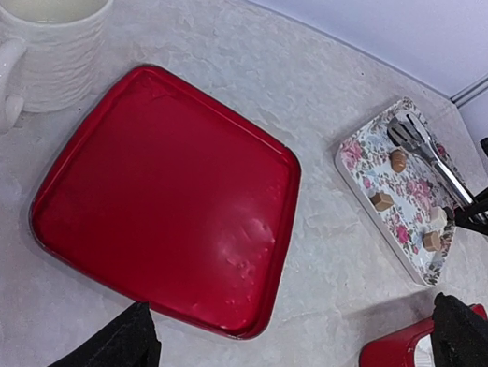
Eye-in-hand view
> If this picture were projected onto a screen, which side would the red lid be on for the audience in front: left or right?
left
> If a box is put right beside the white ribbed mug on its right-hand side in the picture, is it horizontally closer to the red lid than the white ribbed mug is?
yes
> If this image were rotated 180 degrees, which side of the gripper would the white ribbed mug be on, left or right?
right
